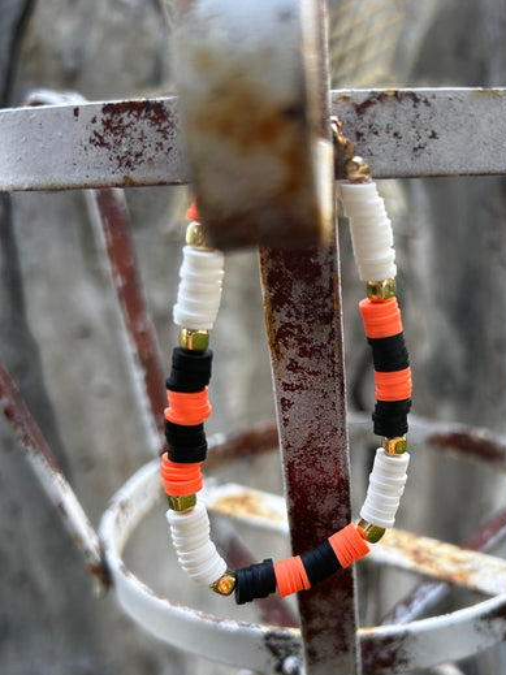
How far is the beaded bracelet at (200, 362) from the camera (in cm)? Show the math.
Edge pixels: (335, 125), (314, 586)
Real size ≈ 6.6 cm
Size in the image = √((335 − 314)² + (586 − 125)²) = 461 px
Focal length ≈ 820 px
Depth = focal length × real size / size in the image = 820 × 6.6 / 461 = 11.7 cm
